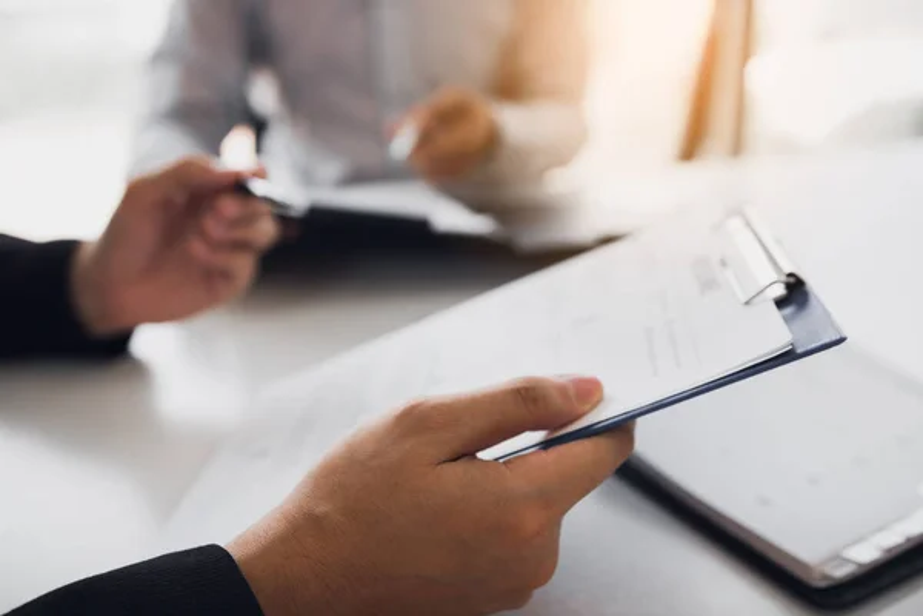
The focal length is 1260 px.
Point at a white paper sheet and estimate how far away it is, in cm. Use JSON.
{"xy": [497, 345], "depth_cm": 64.9}
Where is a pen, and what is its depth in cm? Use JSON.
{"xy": [273, 197], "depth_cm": 80.2}
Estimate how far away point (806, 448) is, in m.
0.595
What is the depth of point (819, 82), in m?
1.027
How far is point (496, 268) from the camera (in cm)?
85.5
